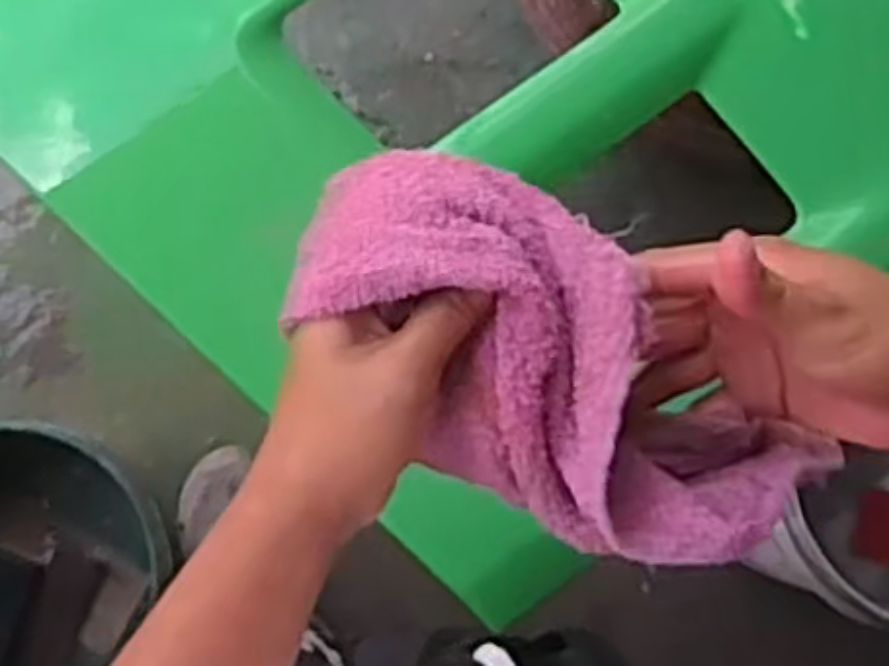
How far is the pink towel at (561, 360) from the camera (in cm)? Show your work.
Edge pixels: (333, 177), (743, 563)
Physical size ≈ 21.8 cm
Size in pixels = sqrt((743 - 333)^2 + (563 - 177)^2) = 563 px
Focal length ≈ 1180 px
Distance = focal length * physical size / size in pixels = 1180 * 21.8 / 563 = 45.7 cm
